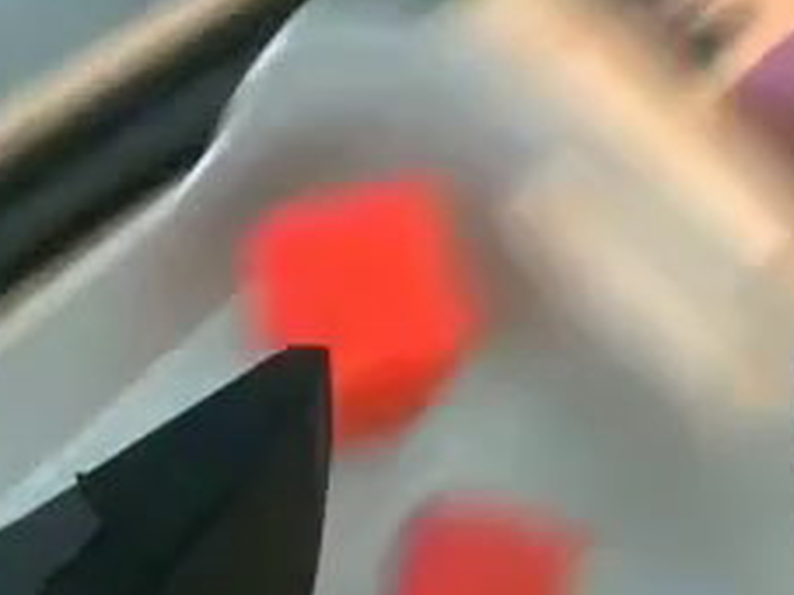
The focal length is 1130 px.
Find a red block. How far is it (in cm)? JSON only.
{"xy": [358, 278], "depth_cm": 18.9}
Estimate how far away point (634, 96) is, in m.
0.282
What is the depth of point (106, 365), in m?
0.192
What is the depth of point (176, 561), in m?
0.067
